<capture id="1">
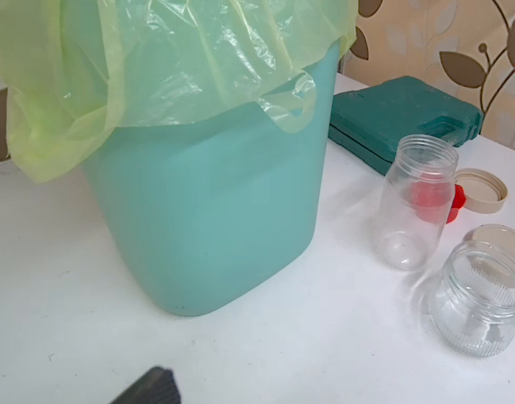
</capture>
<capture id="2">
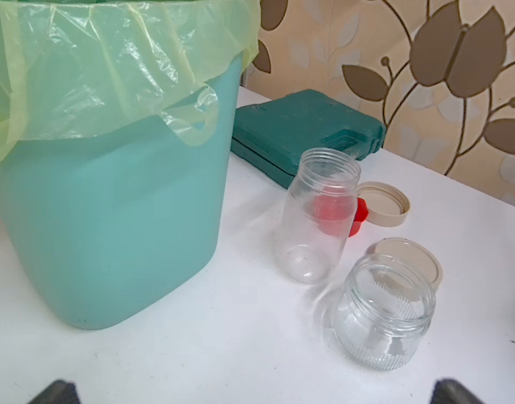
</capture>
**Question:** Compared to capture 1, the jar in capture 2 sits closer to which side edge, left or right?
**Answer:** left

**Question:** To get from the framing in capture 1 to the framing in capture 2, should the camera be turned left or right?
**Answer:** right

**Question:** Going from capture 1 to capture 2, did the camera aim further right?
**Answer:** yes

